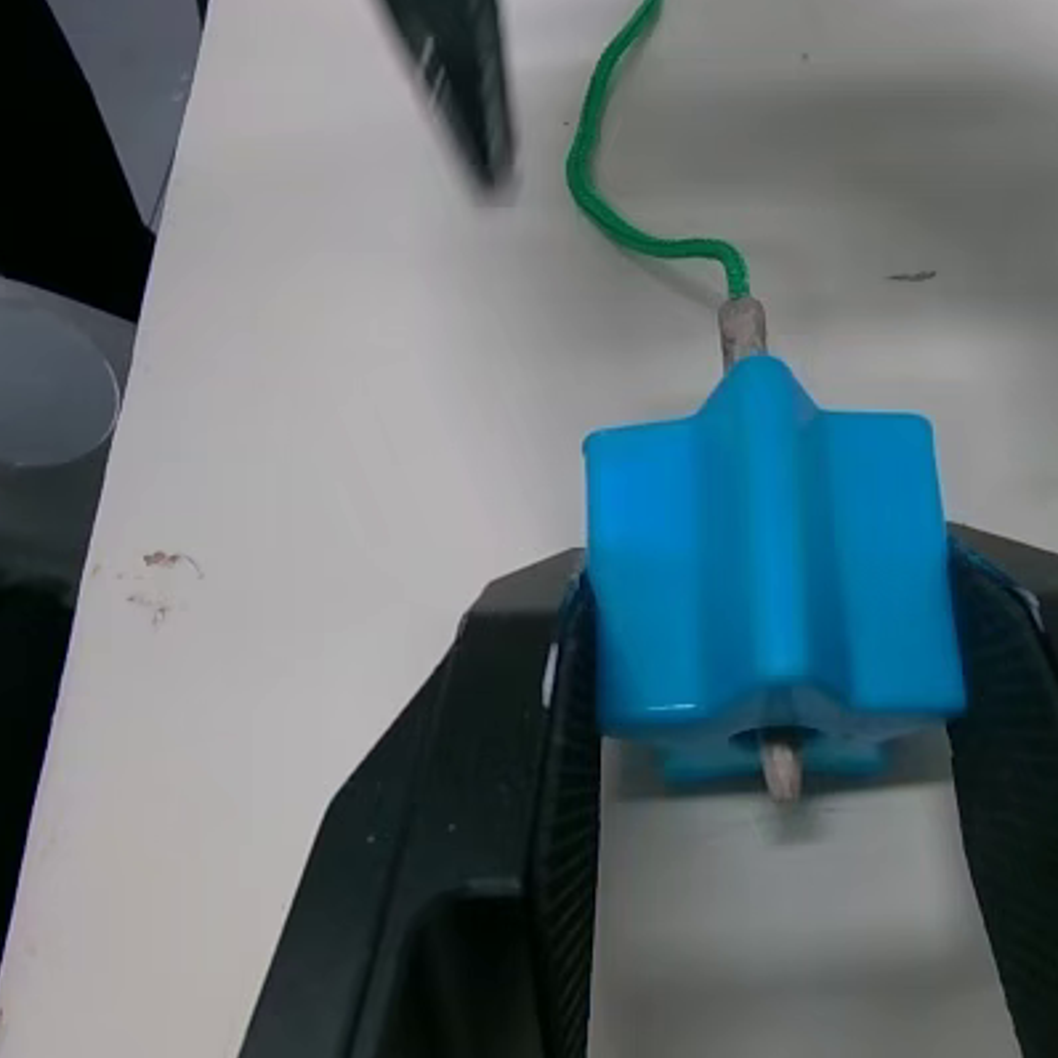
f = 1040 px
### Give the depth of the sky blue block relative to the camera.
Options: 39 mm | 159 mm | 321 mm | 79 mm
79 mm

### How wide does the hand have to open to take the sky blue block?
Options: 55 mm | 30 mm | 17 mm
30 mm

